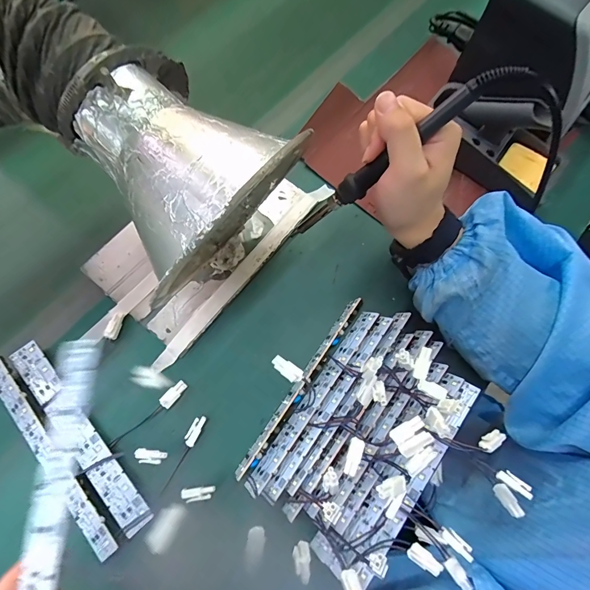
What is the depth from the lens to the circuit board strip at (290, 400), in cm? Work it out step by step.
Edges: (359, 298), (236, 480)
Real span parallel to the image plane ≈ 20.1 cm
Span in the image = √((359 - 236)² + (480 - 298)²) = 220 px
Focal length ≈ 360 px
Distance from the camera = focal length · real span / span in the image = 360 · 20.1 / 220 = 32.9 cm
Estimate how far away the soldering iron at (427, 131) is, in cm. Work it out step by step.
Edges: (291, 234), (530, 69)
Real span parallel to the image plane ≈ 22.2 cm
Span in the image = √((530 - 291)² + (234 - 69)²) = 290 px
Distance from the camera = focal length · real span / span in the image = 360 · 22.2 / 290 = 27.6 cm
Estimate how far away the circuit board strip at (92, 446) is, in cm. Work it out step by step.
Edges: (21, 347), (141, 527)
Real span parallel to the image plane ≈ 18.6 cm
Span in the image = √((141 - 21)² + (527 - 347)²) = 216 px
Distance from the camera = focal length · real span / span in the image = 360 · 18.6 / 216 = 31.0 cm
